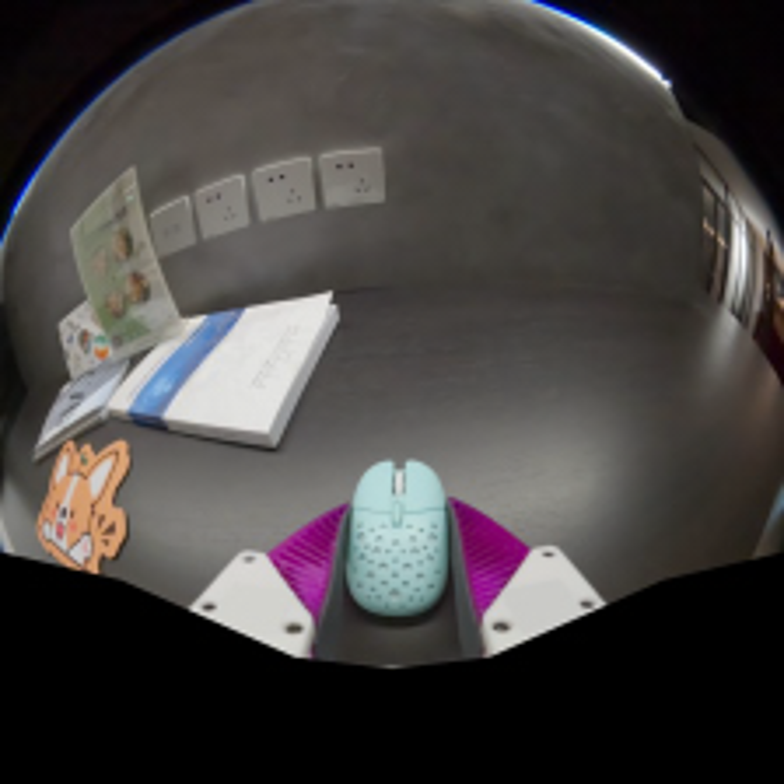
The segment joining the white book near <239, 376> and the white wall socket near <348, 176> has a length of 12 inches.
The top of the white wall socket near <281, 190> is 9 inches above the table.
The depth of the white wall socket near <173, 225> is 13 inches.
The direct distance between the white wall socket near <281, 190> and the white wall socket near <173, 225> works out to 8 inches.
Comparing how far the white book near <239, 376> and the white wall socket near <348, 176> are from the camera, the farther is the white wall socket.
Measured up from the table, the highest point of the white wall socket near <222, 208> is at 9 inches.
